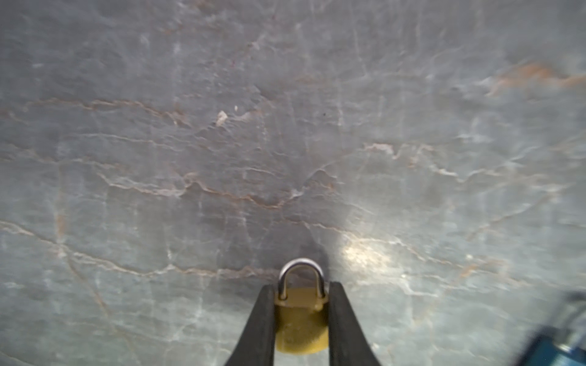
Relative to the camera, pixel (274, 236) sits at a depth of 9.8 cm.
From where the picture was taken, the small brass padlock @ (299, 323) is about 8.3 cm away.
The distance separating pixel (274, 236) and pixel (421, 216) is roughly 7.1 cm.
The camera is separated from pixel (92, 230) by 9.5 cm.
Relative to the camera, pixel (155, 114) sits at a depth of 8.6 cm.
